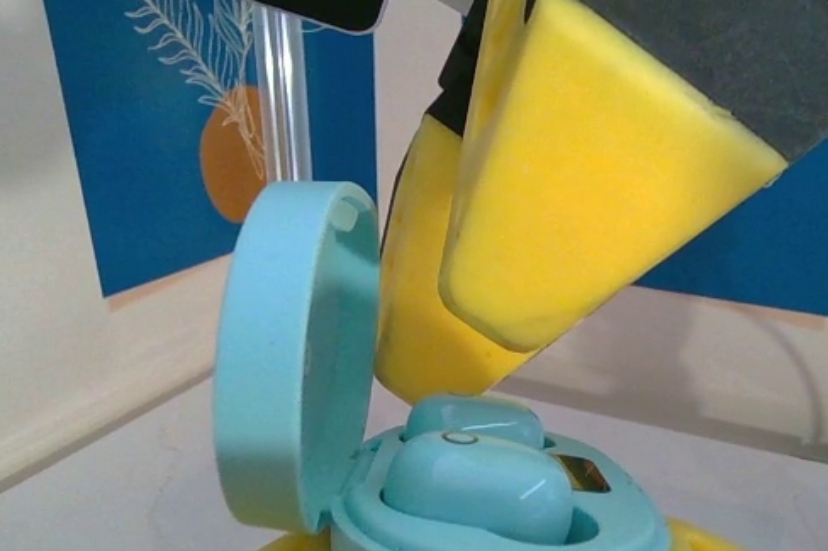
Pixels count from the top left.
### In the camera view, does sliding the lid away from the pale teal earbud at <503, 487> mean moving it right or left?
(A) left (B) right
A

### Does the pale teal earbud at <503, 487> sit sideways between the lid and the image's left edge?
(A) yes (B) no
B

